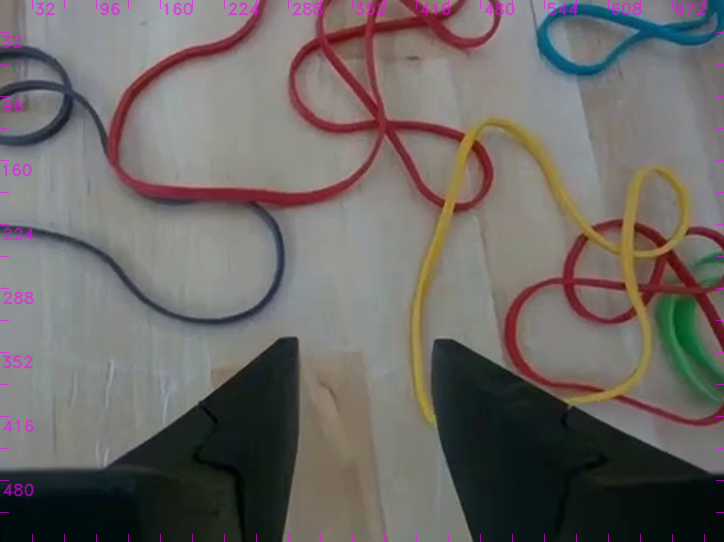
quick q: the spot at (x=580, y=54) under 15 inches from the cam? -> yes
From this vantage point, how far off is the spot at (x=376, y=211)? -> about 6.4 inches
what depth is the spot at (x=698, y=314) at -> about 7.1 inches
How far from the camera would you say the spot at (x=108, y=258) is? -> about 5.6 inches
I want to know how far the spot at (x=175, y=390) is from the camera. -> about 5.5 inches
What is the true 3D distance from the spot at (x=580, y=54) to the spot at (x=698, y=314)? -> about 3.8 inches
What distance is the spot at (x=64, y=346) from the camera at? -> about 5.4 inches
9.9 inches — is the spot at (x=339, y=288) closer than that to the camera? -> yes
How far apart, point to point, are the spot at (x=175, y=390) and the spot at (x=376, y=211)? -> about 3.1 inches
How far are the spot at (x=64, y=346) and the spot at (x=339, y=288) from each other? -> about 3.0 inches
